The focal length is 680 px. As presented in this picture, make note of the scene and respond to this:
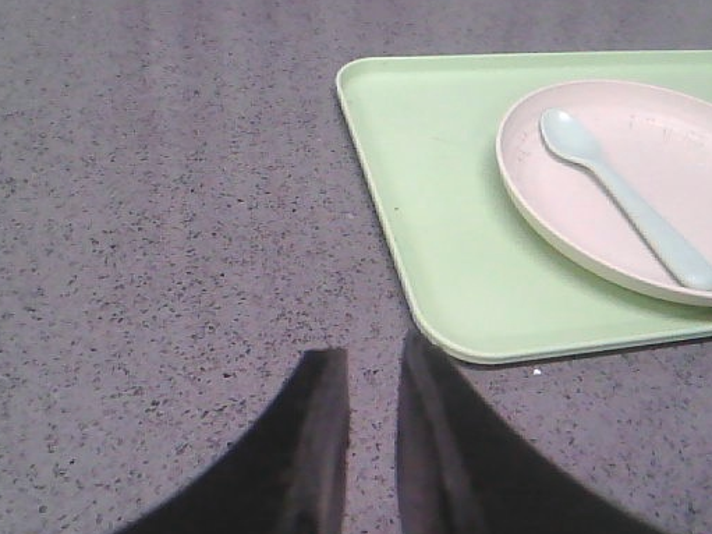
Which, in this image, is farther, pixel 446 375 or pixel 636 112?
pixel 636 112

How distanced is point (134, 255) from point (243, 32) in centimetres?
24.1

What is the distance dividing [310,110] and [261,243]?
13.1 centimetres

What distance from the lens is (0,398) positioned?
29.4 centimetres

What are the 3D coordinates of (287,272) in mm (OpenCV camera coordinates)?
(-35, 3, 356)

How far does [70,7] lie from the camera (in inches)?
20.52

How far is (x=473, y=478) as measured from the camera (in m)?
0.076

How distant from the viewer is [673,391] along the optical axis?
32.7 cm

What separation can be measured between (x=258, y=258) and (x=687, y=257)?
23.2cm

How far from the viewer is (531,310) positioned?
0.351 m

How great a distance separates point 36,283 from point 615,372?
282 millimetres

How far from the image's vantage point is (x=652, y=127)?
0.465 m

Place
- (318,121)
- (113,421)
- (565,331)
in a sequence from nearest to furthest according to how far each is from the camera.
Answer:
(113,421) → (565,331) → (318,121)

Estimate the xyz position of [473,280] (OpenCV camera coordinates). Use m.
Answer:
(0.062, 0.007, 0.362)

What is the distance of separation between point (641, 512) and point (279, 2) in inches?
18.13

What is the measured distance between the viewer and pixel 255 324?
33.2 cm

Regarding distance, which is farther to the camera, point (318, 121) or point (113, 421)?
point (318, 121)

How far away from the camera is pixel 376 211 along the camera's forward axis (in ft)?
1.254

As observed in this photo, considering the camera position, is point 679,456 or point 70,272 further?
point 70,272

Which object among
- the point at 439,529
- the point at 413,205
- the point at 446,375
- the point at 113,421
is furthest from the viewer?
the point at 413,205

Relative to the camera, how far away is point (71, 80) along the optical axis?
1.496ft

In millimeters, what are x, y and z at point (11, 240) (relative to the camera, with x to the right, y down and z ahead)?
(-175, -14, 355)

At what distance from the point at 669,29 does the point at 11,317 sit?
567 mm
